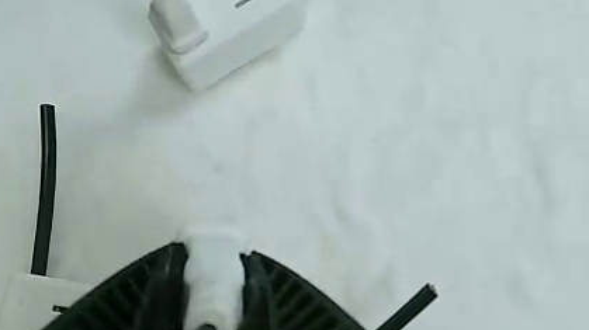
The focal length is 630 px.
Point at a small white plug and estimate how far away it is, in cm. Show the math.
Position in the image: (215, 271)
Edge pixels: (189, 297), (242, 297)
Apparent span = 242 - 189 = 53 px
Physical span: about 1.1 cm
Depth = focal length * physical span / apparent span = 630 * 1.1 / 53 = 13.1 cm
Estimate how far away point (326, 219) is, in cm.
19.4
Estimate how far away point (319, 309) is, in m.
0.115
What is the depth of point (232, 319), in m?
0.120
